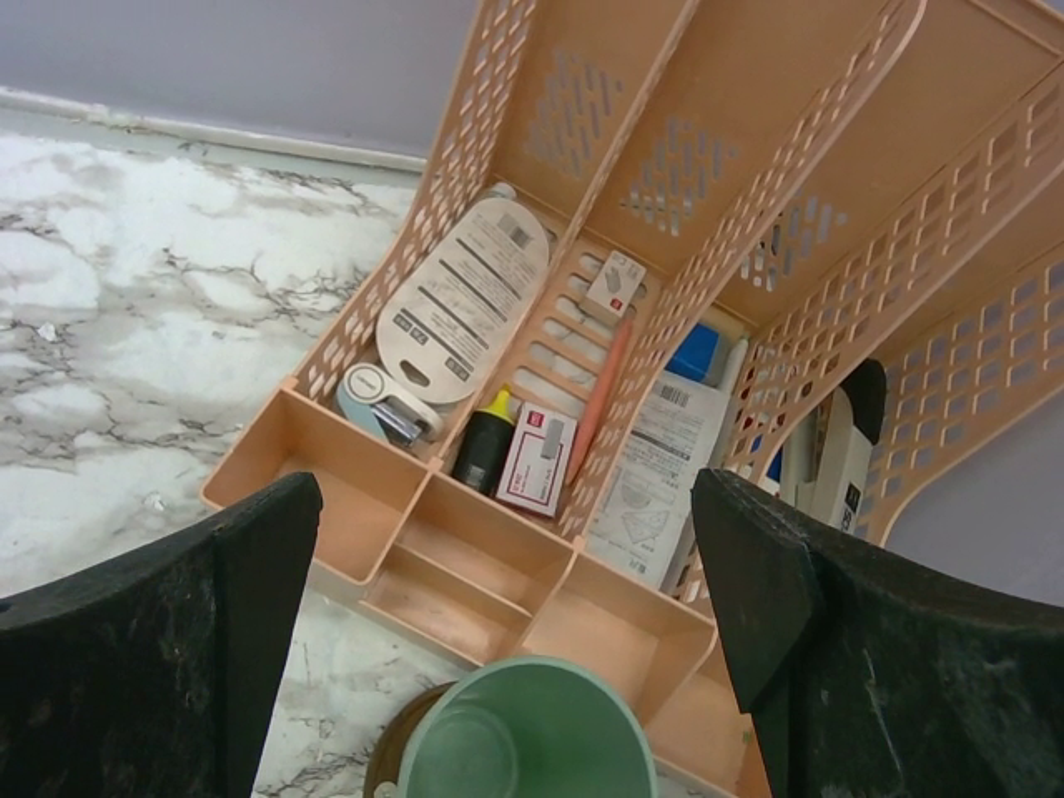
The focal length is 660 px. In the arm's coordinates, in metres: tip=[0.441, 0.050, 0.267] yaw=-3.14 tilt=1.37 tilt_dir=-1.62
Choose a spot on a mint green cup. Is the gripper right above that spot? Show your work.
Mint green cup: pixel (529, 727)
Spot straight below the gripper: (407, 627)
Offset right in the image ≈ 0.057 m
Offset up in the image ≈ -0.047 m
Image right, in the arm's axes = (cos(yaw), sin(yaw)) = (cos(-3.14), sin(-3.14)) = (-1.000, -0.002)
Image up, in the arm's axes = (-sin(yaw), cos(yaw)) = (0.002, -1.000)
Move = offset right · image right + offset up · image up = 0.057 · (-1.000, -0.002) + (-0.047) · (0.002, -1.000) = (-0.057, 0.047) m
New position = tip + move = (0.441, 0.050) + (-0.057, 0.047) = (0.384, 0.097) m
Length of the move = √((-0.057)² + 0.047²) = 0.074 m
Lined up (within 0.02 m)? 0.074 ≥ 0.02, so no
